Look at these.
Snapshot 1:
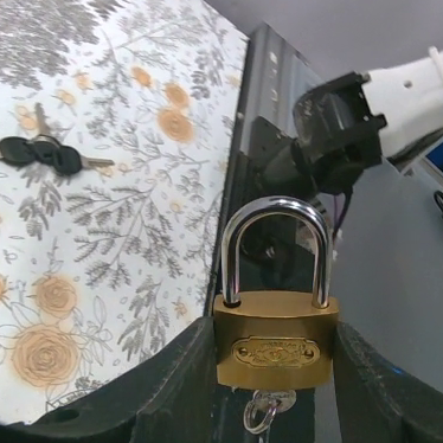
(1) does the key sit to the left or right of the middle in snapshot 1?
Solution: left
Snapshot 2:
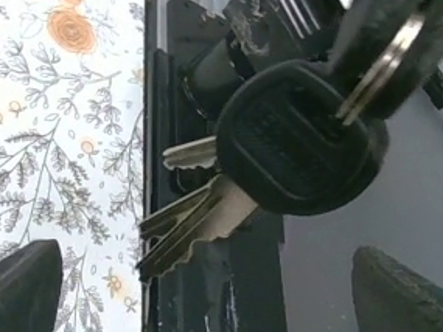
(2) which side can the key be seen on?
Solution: right
